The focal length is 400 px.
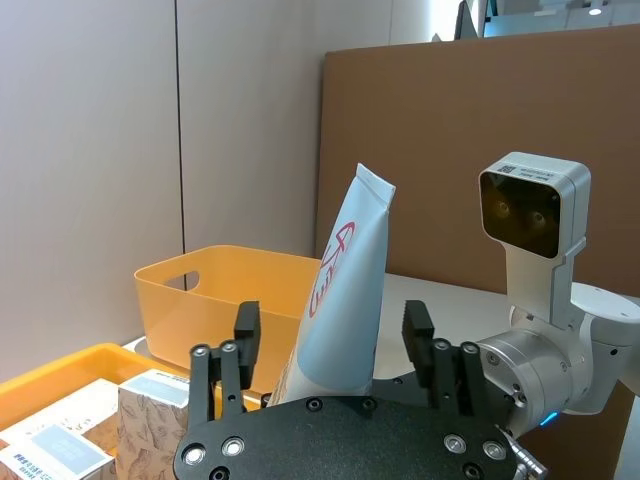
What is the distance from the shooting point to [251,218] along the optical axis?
794 mm

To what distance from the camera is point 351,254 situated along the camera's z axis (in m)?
0.136

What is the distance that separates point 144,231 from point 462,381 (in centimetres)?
51.7

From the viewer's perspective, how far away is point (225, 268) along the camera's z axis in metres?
0.662

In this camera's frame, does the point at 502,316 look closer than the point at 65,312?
No

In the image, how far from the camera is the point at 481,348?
234 mm

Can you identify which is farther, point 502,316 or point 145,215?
point 502,316

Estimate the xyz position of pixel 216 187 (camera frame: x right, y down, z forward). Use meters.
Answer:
(-0.179, -0.095, 0.687)

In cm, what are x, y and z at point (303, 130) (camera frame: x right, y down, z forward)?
(-3.7, -26.2, 92.8)

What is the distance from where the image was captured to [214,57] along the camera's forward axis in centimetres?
63.5

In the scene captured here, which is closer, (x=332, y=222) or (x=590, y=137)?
(x=590, y=137)

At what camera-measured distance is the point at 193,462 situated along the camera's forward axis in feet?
0.388

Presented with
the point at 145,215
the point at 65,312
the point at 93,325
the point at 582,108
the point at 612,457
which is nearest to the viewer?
the point at 65,312

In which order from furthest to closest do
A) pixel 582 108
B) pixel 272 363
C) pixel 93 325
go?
pixel 582 108
pixel 93 325
pixel 272 363

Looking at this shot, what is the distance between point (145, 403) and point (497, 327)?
57.7cm

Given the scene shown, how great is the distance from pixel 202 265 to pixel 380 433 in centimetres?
54.7

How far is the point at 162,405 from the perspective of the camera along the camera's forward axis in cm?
28.0

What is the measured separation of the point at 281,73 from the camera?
810 millimetres

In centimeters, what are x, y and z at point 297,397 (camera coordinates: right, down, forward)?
(-0.8, 5.8, 14.6)

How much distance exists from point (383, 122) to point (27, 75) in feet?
2.201

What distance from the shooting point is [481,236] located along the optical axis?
2.715 ft

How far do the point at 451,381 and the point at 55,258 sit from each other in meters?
0.469

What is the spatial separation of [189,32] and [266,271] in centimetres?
38.1
